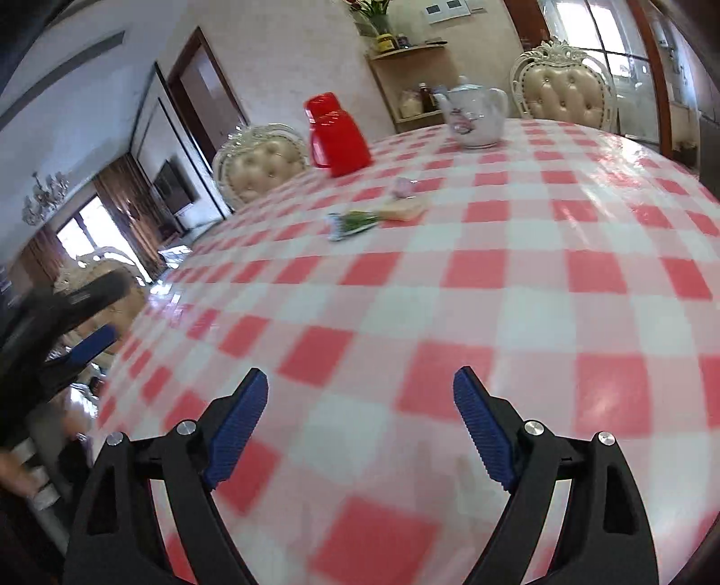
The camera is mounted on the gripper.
Looking through the camera, the point at (276, 383) is about 21.2 cm away.
From the lens, the point at (351, 490) is about 12.8 cm away.
The point at (477, 321) has a depth from the camera of 18.7 cm.
The point at (313, 295) sits 29.1 cm from the camera.
